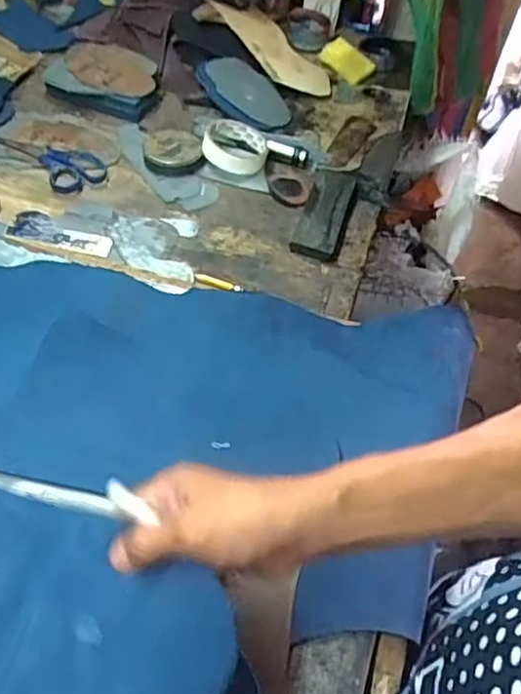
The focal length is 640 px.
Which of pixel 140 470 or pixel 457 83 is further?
pixel 457 83

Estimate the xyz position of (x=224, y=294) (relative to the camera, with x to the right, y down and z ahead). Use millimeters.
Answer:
(-36, -54, 655)

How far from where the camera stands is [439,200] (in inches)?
48.98

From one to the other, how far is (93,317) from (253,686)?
1.108ft

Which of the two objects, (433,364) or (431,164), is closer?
(433,364)

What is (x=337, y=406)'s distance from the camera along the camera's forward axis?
0.574 metres

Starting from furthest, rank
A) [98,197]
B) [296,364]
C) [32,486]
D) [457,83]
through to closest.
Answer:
[457,83] → [98,197] → [296,364] → [32,486]

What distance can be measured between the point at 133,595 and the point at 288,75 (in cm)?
82.4

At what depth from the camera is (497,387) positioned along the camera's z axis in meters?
1.727

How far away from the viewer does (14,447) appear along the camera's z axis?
536 millimetres

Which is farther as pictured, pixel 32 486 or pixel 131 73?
pixel 131 73

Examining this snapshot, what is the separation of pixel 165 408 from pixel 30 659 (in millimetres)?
214

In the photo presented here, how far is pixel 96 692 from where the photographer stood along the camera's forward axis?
381mm

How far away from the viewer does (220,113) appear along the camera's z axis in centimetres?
94.2

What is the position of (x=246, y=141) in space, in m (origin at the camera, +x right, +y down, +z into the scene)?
(-0.019, -0.276, 0.852)

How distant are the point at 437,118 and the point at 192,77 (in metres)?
0.425

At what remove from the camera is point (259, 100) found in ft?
3.136

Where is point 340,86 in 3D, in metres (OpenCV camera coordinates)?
(0.128, -0.416, 1.005)

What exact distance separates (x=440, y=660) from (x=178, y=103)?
827 millimetres

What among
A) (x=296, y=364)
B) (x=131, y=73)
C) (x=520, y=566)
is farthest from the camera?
(x=131, y=73)

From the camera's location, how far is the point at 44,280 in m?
0.640

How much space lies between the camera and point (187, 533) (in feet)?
1.242

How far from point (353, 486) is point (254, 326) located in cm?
25.5
